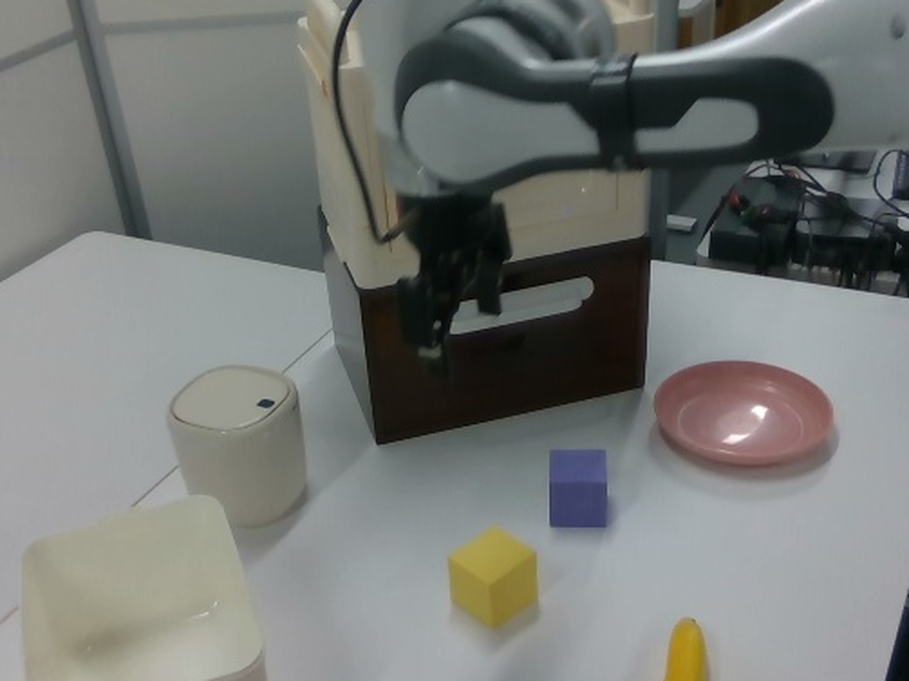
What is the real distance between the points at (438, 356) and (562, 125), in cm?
30.5
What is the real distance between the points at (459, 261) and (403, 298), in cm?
5.9
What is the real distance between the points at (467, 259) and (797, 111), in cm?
34.2
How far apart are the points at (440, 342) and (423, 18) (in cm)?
26.9
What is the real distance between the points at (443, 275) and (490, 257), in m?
0.068
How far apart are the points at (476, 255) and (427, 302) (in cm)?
7.5
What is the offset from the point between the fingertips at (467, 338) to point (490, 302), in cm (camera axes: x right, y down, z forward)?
2.2, -3.3, 2.0
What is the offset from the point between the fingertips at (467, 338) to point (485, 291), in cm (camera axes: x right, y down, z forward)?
1.7, -4.2, 1.5
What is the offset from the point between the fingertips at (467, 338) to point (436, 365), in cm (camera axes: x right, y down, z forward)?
-2.8, 2.4, -4.1
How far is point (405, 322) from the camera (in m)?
0.880
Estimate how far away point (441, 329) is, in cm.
89.2
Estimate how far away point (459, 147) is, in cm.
66.9
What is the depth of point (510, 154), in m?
0.665
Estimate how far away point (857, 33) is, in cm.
58.2
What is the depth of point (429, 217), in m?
0.846
